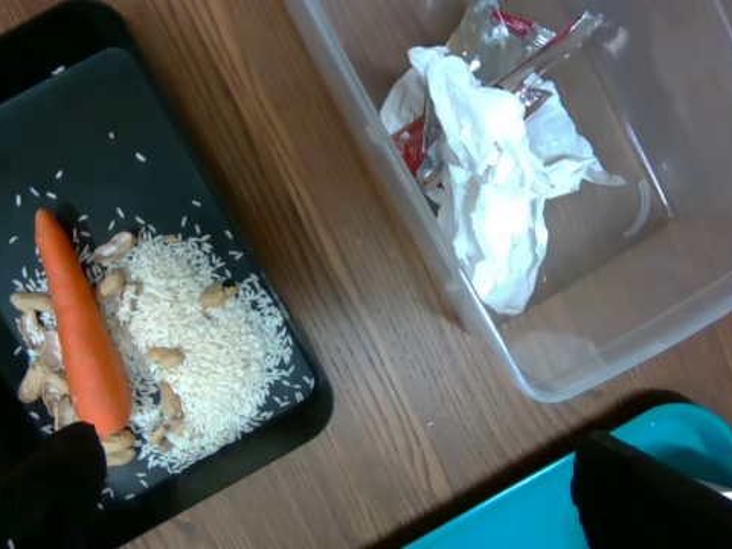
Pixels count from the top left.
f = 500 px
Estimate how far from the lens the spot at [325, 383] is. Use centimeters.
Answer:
31 cm
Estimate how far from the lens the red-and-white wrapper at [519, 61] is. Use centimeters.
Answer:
31 cm
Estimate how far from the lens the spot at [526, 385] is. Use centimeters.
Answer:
23 cm
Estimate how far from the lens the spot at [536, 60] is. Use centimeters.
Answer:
30 cm
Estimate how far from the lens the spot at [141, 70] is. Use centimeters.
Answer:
29 cm
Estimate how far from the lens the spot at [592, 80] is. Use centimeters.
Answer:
33 cm
